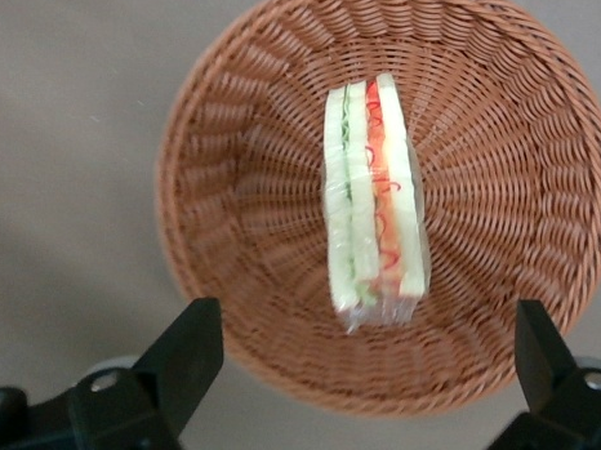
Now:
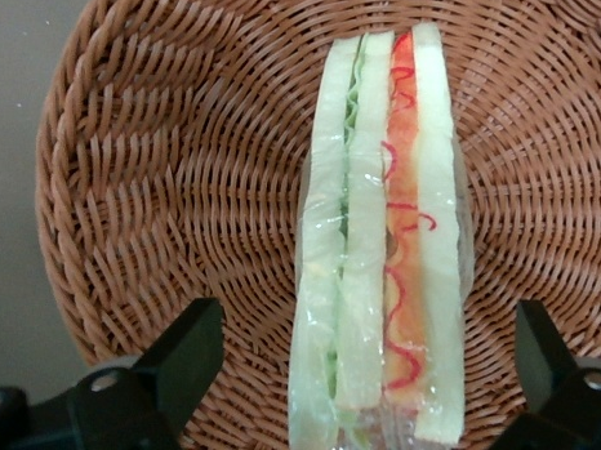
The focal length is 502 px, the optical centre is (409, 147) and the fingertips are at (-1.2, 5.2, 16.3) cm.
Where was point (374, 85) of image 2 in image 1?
[357, 115]
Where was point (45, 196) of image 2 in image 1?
[162, 209]
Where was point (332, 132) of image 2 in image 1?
[335, 145]
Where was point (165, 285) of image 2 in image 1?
[236, 265]
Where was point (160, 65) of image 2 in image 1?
[223, 120]
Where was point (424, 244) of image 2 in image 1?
[395, 197]
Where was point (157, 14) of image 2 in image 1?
[222, 89]
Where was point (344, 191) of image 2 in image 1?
[347, 176]
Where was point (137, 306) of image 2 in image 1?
[221, 278]
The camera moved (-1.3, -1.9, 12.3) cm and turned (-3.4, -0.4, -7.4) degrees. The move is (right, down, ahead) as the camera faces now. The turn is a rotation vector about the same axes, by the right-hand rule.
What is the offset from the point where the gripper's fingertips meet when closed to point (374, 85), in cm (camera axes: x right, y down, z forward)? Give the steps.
In image 1: (357, 115)
Lens distortion: small
With the camera's turn undone = (357, 115) rotated by (3.4, 0.4, 7.4) degrees = (367, 79)
Disparity in x = 367 - 374 = -7 px, too small to triangulate
Depth ≈ 17.5 cm
Right of the camera = (x - centre x) * depth / focal length = (374 - 409) * 17.5 / 502 = -1.2 cm
Down from the camera = (y - centre y) * depth / focal length = (85 - 147) * 17.5 / 502 = -2.2 cm
From the fingertips = (right, down, depth) - fingertips = (-1.2, -2.2, 17.5) - (-1.2, 5.2, 16.3) = (0.0, -7.4, 1.2) cm
Would closing now pinch that exact spot? no
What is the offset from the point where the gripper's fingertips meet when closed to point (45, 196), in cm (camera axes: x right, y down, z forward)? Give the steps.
In image 1: (162, 209)
Lens distortion: small
With the camera's turn undone = (162, 209) rotated by (3.4, 0.4, 7.4) degrees = (163, 147)
Disparity in x = 163 - 45 = 118 px
Pixels from centre = 163 - 409 = -246 px
Depth = (focal length * move right - pixels from centre * move ahead) / disparity = (502 * (-1.3) - (-246) * 12.3) / 118 = (-652.6 - (-3025.8)) / 118 = 2373.2 / 118 = 20.1 cm
Right of the camera ≈ -14.7 cm
Down from the camera ≈ 2.0 cm
From the fingertips = (right, down, depth) - fingertips = (-14.7, 2.0, 20.1) - (-1.2, 5.2, 16.3) = (-13.5, -3.2, 3.8) cm
Would closing now pinch that exact spot? no
